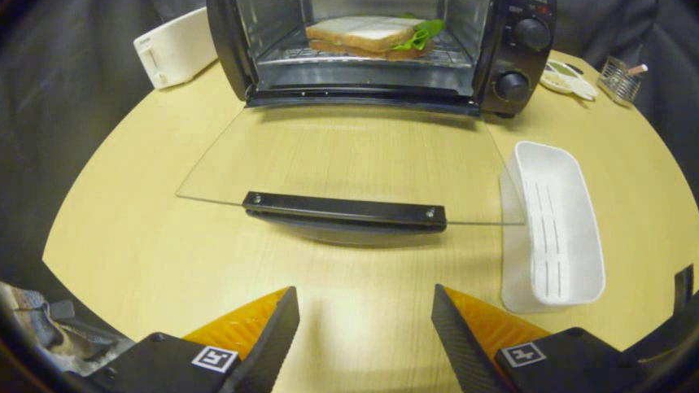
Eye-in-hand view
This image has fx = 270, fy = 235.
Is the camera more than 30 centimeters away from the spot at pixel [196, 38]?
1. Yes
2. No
1
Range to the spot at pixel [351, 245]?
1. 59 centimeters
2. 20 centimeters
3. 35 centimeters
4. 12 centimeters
2
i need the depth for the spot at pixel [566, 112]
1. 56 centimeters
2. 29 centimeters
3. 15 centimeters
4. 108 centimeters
2
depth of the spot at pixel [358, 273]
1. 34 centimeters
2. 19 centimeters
2
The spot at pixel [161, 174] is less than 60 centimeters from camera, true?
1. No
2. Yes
2
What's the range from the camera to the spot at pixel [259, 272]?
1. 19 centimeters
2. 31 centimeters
1
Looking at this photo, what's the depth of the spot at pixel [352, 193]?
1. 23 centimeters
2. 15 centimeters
1
